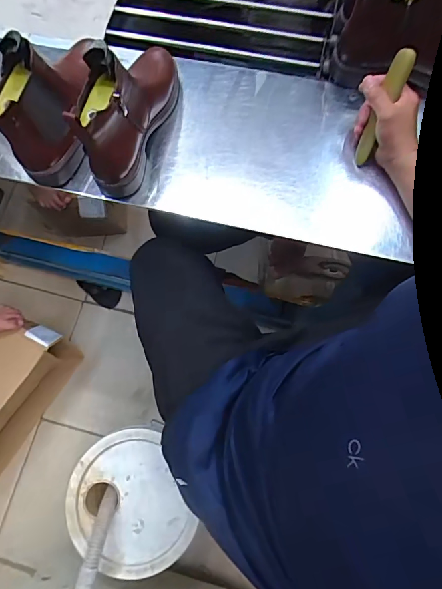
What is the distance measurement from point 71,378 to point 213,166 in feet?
2.952

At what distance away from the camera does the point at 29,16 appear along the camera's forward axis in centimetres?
81.6

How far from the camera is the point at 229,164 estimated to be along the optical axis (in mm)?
651

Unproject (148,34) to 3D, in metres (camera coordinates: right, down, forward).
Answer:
(-0.144, -0.517, 0.797)

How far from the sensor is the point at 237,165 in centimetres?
65.3

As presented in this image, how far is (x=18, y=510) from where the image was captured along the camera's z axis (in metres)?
1.232

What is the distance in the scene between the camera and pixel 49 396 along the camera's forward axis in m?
1.245

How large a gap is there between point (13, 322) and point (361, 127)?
0.950 m

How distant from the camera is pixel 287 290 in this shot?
62.1 cm

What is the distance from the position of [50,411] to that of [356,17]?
1.266 m

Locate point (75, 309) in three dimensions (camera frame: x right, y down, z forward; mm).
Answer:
(-504, 52, 1392)

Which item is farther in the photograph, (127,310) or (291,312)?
(127,310)

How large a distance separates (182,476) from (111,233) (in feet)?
4.017

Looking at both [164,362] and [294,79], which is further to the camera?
[294,79]

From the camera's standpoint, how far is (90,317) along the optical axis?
1335 millimetres

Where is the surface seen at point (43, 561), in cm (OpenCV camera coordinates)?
(-54.0, 81.1, 121.6)

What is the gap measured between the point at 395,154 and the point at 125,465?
82.3 cm

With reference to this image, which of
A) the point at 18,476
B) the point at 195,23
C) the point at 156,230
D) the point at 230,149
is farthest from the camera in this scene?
the point at 18,476

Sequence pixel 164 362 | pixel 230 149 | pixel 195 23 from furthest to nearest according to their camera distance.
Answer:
pixel 195 23 > pixel 230 149 > pixel 164 362

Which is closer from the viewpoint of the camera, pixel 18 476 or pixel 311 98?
pixel 311 98

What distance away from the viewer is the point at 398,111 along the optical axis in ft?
1.857

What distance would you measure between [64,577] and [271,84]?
3.561ft

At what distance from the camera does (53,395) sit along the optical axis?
126.0cm
